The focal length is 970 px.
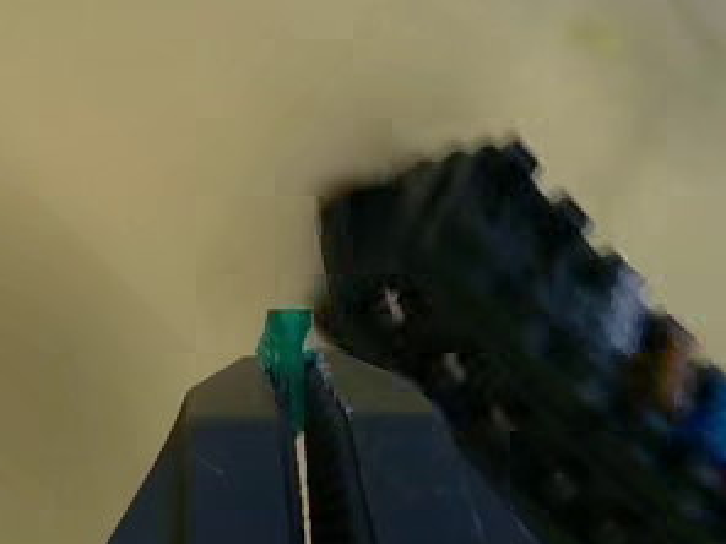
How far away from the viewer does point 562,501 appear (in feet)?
0.635

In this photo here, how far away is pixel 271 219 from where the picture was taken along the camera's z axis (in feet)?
0.602

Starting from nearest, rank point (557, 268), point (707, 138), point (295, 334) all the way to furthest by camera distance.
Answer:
point (295, 334) < point (557, 268) < point (707, 138)

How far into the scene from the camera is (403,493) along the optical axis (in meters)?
0.070

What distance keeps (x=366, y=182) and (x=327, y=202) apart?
1.4cm

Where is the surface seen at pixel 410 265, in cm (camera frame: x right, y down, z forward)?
(0.8, -0.1, 17.4)

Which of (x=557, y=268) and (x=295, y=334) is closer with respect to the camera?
(x=295, y=334)

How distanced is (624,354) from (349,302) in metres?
0.051

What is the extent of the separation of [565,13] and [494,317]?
149mm

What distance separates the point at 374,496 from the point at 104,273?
0.093 metres

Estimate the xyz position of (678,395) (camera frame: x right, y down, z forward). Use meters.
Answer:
(0.058, 0.024, 0.193)

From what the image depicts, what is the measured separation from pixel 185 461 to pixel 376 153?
148 millimetres

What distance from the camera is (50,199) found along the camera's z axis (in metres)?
0.149

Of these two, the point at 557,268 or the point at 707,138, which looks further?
the point at 707,138

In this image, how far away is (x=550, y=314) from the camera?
18.0cm

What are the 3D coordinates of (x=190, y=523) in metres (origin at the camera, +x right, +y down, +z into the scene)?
(-0.012, 0.017, 0.064)

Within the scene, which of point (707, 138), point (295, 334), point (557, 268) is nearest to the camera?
point (295, 334)

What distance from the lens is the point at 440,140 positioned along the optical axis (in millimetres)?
229

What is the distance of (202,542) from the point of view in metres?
0.063

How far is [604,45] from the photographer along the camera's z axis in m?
0.302

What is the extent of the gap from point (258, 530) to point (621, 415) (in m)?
0.132

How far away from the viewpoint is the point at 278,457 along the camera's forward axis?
0.071 meters
